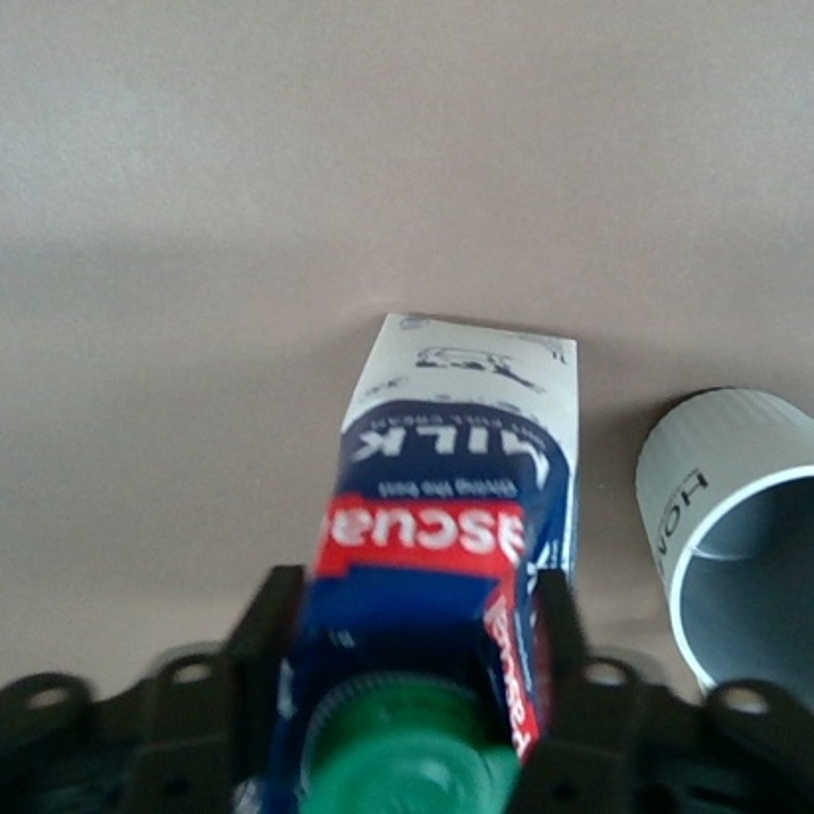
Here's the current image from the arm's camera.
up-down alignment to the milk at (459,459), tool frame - up by 3.6 cm
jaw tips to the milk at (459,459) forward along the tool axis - 1.3 cm
